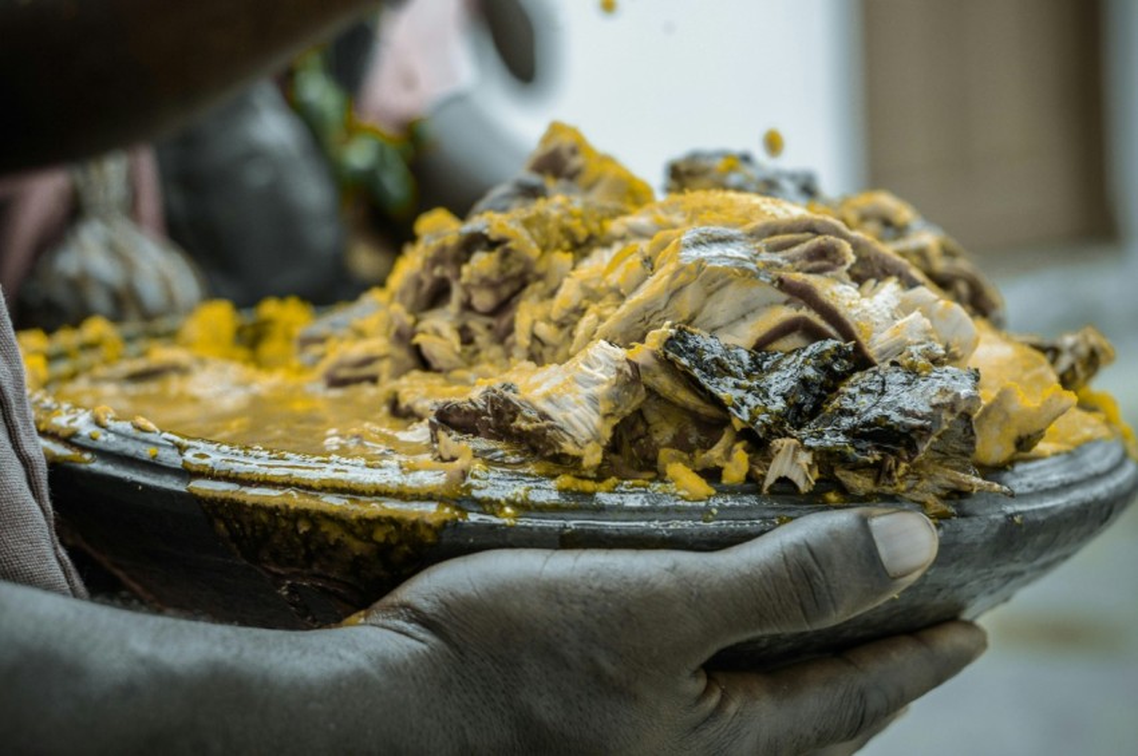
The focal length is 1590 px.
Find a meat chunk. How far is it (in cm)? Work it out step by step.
Position in the image: (554, 406)
Endpoints: (437, 422), (643, 390)
Apparent size = sqrt((643 - 437)**2 + (422 - 390)**2) = 208 px
Real size ~ 6.0 cm
Depth = focal length * real size / apparent size = 1590 * 6.0 / 208 = 45.9 cm
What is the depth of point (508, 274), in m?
0.543
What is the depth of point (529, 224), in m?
0.552
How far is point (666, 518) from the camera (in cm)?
43.8
